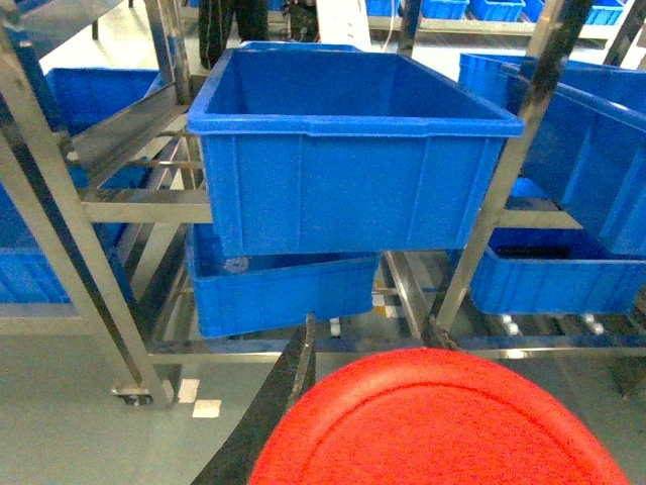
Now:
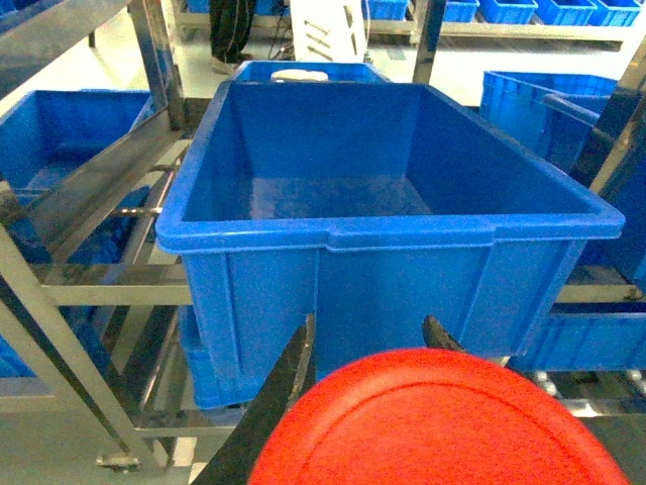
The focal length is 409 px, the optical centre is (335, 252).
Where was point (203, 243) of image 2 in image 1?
[220, 125]
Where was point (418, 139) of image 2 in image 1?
[394, 101]
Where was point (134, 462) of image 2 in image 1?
[145, 392]
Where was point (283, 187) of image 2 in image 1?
hidden
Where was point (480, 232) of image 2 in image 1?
[417, 126]
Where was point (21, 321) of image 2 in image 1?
[61, 237]
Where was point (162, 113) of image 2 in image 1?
[169, 87]
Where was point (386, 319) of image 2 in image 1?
[353, 203]
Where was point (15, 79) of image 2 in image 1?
[59, 37]
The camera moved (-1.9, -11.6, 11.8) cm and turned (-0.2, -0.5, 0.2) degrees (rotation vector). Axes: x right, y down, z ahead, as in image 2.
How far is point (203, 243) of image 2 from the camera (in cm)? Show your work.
Match in image 1: (220, 125)
Lens distortion: small
Without the rotation = (220, 125) rotated by (0.2, 0.5, -0.2) degrees = (223, 124)
Shift in y = 124 − 243 = -119 px
Pixels from centre = 124 − 252 = -128 px
Depth = (focal length × move down − pixels from centre × move ahead) ÷ shift = (409 × (-11.6) − (-128) × 11.8) ÷ (-119) = (-4744.4 − (-1510.4)) ÷ (-119) = -3234 ÷ (-119) = 27.2 cm
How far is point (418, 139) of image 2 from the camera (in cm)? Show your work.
Match in image 1: (394, 101)
Lens distortion: small
Without the rotation = (394, 101) rotated by (0.2, 0.5, -0.2) degrees = (397, 99)
Shift in y = 99 − 139 = -40 px
Pixels from centre = 99 − 252 = -153 px
Depth = (focal length × move down − pixels from centre × move ahead) ÷ shift = (409 × (-11.6) − (-153) × 11.8) ÷ (-40) = (-4744.4 − (-1805.4)) ÷ (-40) = -2939 ÷ (-40) = 73.5 cm
